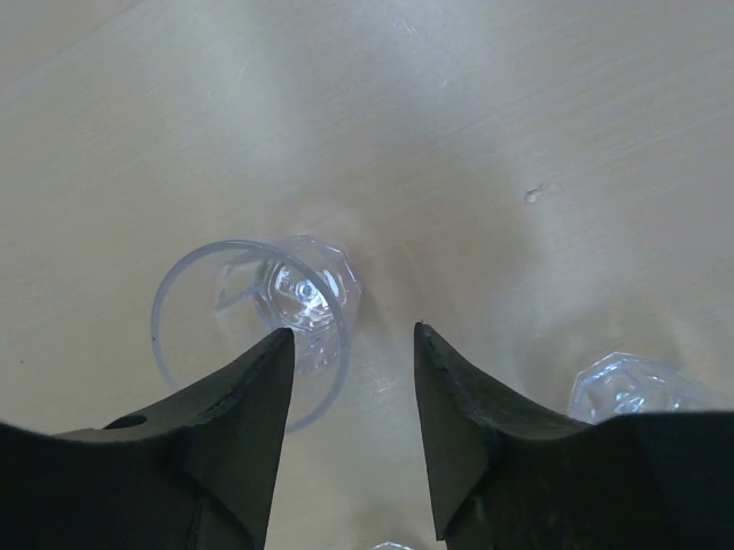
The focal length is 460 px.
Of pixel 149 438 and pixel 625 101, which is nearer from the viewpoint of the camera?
pixel 149 438

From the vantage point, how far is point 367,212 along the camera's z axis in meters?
0.19

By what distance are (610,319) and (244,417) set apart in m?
0.16

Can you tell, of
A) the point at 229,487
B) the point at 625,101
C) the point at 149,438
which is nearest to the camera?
the point at 149,438

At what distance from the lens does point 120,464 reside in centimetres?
4.7

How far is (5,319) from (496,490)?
272 mm

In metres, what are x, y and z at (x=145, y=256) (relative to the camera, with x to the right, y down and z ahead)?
(-0.106, -0.011, 0.213)

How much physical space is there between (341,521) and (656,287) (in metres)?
0.18

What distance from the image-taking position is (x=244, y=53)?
7.27 inches

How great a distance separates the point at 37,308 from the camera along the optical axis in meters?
0.23

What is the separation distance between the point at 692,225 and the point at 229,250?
0.19 m

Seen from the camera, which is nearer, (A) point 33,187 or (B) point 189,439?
(B) point 189,439

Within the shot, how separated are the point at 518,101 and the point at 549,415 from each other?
0.446 feet

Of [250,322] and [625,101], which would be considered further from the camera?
[250,322]

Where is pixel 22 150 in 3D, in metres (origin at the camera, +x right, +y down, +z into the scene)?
(-0.163, -0.060, 0.210)

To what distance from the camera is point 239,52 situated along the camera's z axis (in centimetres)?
18.5

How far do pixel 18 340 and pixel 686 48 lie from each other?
329 millimetres

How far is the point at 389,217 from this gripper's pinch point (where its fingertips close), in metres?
0.06

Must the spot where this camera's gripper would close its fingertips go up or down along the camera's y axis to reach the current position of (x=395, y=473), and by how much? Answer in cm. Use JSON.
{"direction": "down", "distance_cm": 7.6}

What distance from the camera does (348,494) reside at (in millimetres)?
226

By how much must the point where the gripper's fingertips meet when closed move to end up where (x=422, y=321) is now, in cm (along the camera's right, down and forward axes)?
(2.9, 0.0, 5.0)

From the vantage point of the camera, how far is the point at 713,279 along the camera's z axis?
17.7 centimetres

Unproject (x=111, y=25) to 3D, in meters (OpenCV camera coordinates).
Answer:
(-0.109, -0.107, 0.190)

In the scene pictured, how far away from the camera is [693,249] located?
176mm

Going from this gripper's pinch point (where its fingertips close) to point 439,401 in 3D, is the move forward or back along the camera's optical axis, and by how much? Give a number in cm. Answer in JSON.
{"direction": "back", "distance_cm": 5.1}

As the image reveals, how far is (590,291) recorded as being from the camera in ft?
0.61

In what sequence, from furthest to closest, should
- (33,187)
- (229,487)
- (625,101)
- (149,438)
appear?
(33,187) > (625,101) > (229,487) > (149,438)
